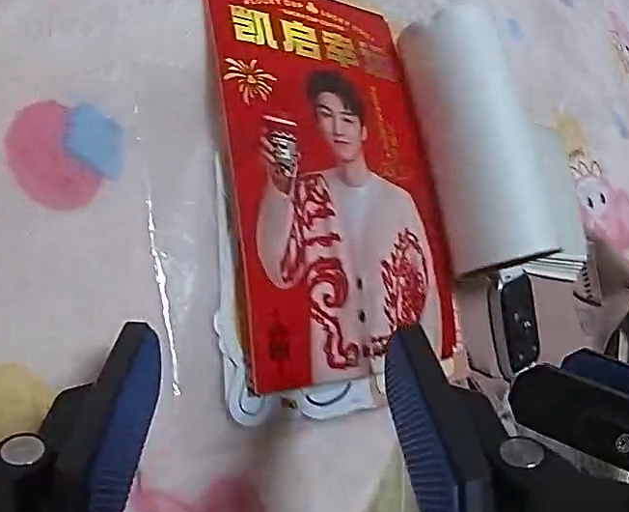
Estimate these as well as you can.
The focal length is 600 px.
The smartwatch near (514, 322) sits 243 mm from the camera.
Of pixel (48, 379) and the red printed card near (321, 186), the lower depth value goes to pixel (48, 379).
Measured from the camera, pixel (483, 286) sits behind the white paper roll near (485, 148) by 38 mm.
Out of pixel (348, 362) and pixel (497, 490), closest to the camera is pixel (497, 490).
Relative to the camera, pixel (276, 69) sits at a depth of 182 mm.
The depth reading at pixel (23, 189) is 128 mm.
